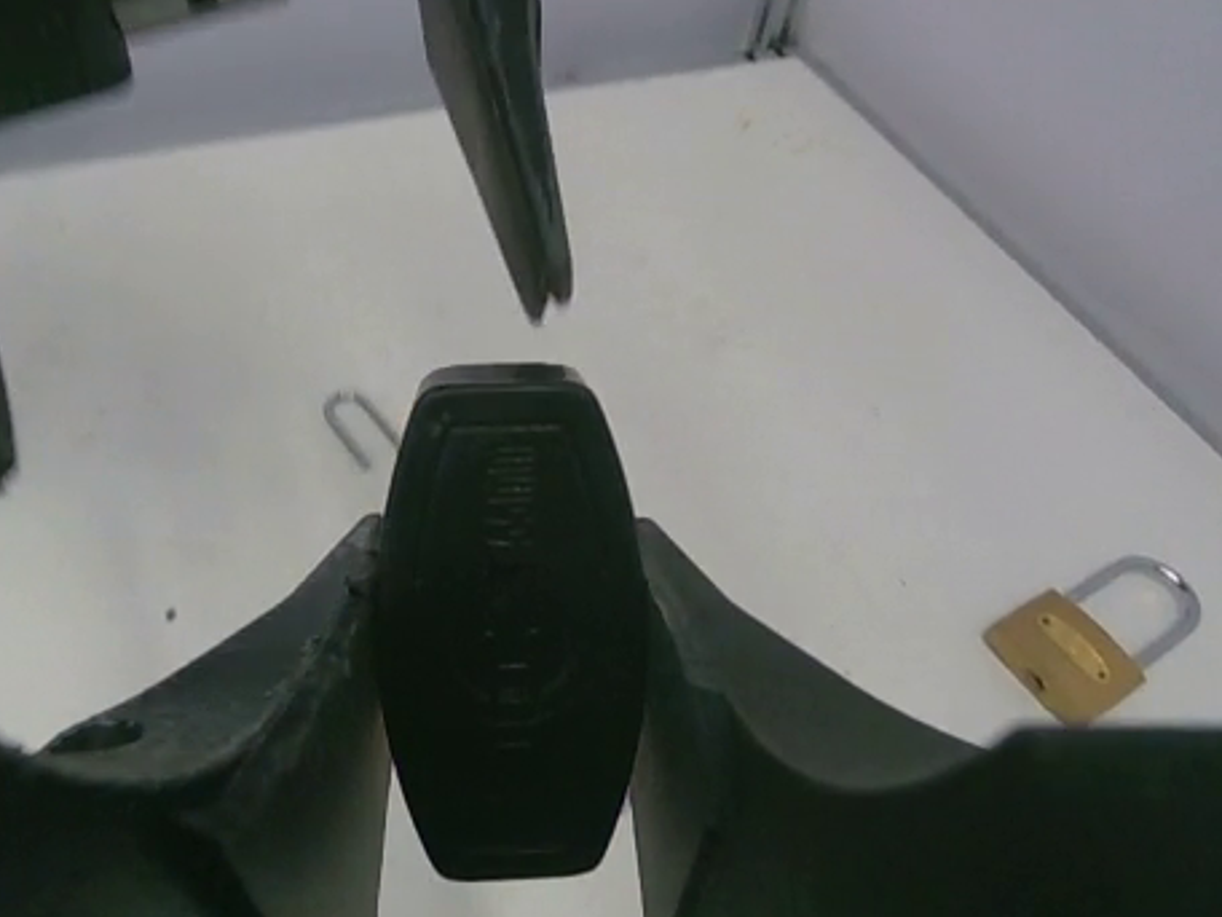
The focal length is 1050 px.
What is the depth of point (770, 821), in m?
0.063
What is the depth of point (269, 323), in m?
0.590
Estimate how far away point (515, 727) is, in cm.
11.5
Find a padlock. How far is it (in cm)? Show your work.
Location: (1046, 639)
Edges: (1072, 591), (1136, 687)
Apparent size = √((1136 − 1072)² + (687 − 591)²) = 115 px
True size ≈ 5.6 cm
Depth = focal length × true size ÷ apparent size = 1050 × 5.6 ÷ 115 = 51.1 cm
